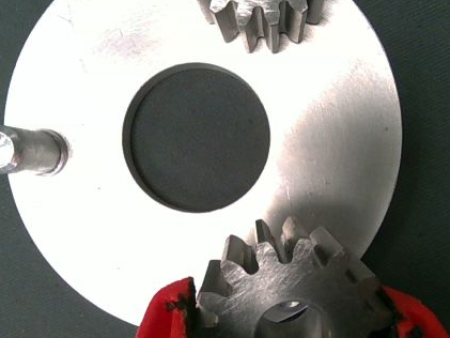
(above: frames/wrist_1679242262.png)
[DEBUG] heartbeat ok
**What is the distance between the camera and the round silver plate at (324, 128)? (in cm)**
Approximately 13.6 cm.

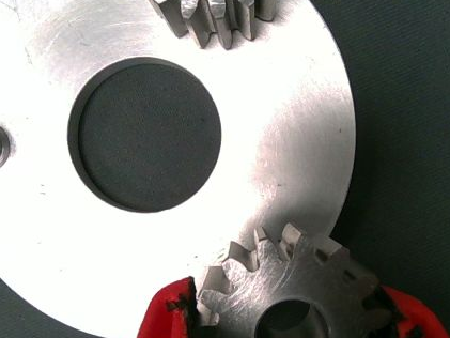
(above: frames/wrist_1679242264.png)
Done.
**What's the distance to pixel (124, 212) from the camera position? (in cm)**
Approximately 13.5 cm.

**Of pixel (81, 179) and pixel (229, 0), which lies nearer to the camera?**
Pixel (229, 0).

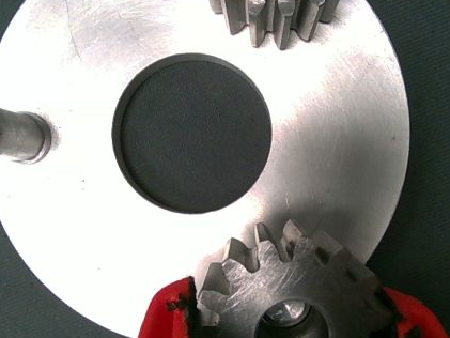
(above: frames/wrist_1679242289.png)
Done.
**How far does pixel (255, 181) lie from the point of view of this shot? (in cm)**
Approximately 13.6 cm.

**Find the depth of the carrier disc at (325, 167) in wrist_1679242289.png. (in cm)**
Approximately 12.9 cm.

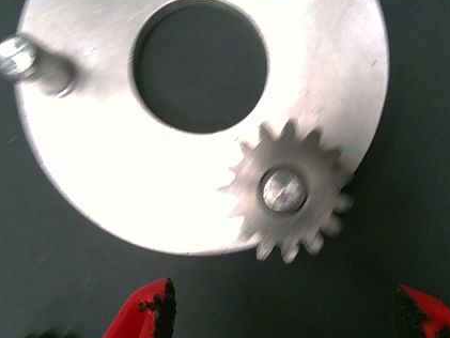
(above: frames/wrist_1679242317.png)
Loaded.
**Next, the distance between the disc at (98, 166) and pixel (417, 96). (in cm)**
Approximately 12.0 cm.

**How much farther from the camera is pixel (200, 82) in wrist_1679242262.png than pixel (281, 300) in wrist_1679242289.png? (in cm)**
6.6 cm.

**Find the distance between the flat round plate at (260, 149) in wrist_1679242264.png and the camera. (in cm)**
Approximately 13.4 cm.

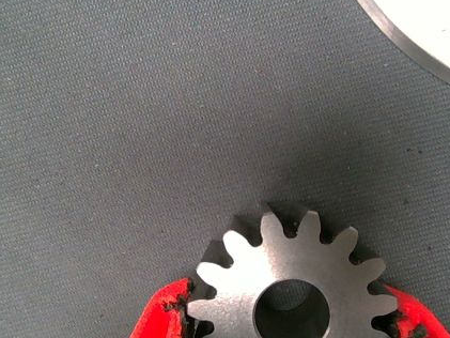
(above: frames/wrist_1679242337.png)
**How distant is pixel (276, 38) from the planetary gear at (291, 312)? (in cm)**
Approximately 6.5 cm.

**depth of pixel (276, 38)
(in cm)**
Approximately 10.2 cm.

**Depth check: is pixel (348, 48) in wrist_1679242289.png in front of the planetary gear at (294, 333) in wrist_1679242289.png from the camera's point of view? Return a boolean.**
False

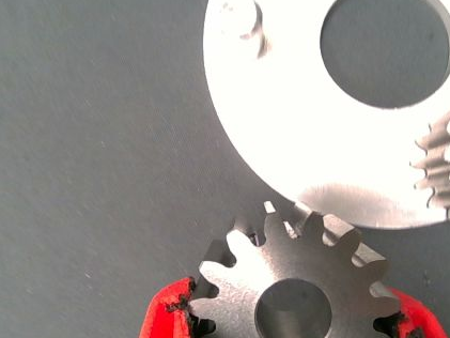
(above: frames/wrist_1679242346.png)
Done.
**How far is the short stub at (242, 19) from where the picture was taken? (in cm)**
Approximately 13.2 cm.

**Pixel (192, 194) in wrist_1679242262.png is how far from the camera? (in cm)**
Approximately 14.7 cm.

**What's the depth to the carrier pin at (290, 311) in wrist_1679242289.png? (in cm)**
Approximately 9.4 cm.

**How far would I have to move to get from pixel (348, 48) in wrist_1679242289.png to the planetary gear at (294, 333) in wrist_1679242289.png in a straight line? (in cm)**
Approximately 8.6 cm.

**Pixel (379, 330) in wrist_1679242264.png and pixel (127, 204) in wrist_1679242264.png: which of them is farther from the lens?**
Pixel (127, 204) in wrist_1679242264.png.

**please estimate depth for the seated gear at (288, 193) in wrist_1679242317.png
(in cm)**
Approximately 12.4 cm.

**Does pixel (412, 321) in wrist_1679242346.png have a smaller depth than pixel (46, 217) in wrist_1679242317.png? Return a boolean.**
True

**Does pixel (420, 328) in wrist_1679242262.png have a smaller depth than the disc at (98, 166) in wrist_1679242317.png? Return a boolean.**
True

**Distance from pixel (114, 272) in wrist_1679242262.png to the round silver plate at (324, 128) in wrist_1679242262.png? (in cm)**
Approximately 8.6 cm.

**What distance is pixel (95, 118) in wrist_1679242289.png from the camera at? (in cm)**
Approximately 13.4 cm.

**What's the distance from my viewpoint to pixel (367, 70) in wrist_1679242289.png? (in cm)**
Approximately 12.8 cm.

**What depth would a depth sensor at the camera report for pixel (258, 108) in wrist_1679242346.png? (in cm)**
Approximately 15.4 cm.

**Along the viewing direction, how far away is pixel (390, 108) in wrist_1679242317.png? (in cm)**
Approximately 15.3 cm.

